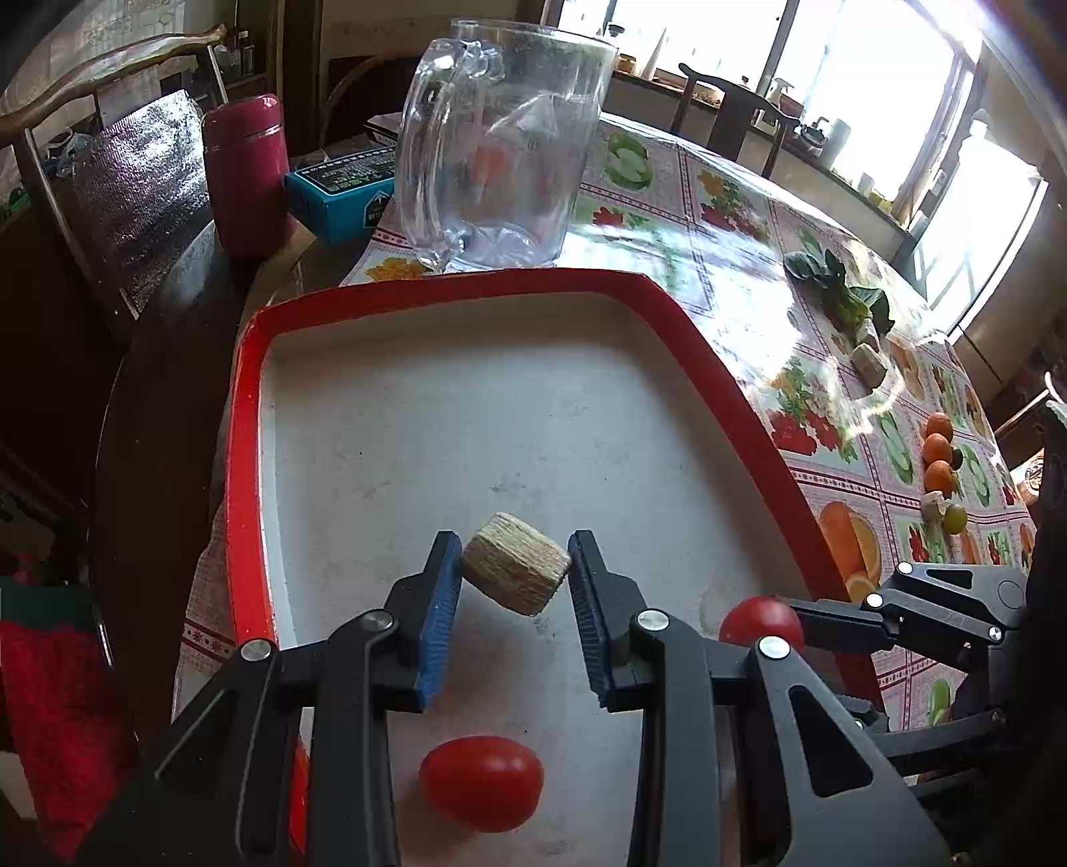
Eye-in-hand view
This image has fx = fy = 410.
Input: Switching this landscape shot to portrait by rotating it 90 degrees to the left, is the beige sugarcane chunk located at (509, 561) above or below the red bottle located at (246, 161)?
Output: Above
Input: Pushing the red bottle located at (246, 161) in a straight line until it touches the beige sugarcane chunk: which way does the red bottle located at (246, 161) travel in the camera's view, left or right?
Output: Right
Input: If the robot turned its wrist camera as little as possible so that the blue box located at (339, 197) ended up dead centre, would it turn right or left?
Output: Left
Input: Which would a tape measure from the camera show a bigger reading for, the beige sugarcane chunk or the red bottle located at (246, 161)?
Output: The red bottle
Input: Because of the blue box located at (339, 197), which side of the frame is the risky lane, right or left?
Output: Left
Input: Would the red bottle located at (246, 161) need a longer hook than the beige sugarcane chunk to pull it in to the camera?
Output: Yes
